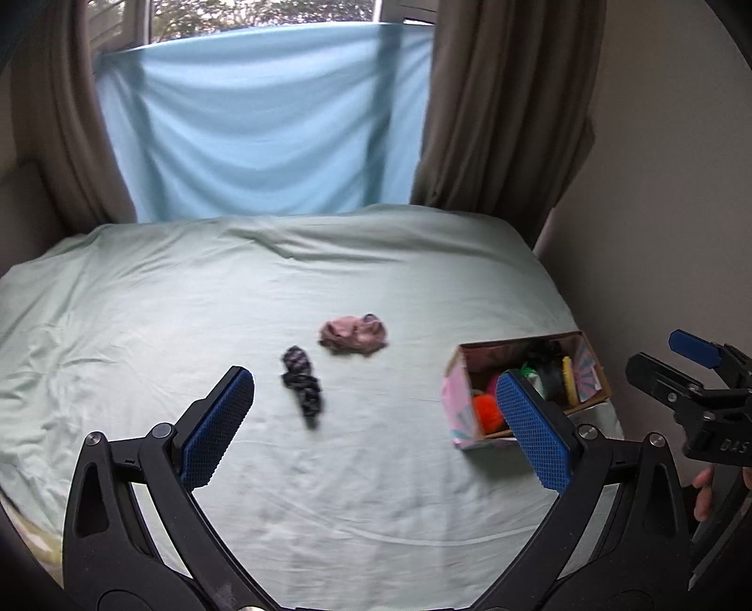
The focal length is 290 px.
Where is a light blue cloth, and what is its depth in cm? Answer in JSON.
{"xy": [291, 120], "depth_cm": 82.3}
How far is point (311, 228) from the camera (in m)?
0.756
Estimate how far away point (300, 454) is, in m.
0.419
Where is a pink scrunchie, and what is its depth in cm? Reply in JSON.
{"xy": [348, 333], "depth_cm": 55.9}
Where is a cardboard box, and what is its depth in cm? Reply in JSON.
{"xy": [588, 374], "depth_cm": 47.0}
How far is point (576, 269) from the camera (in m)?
0.811
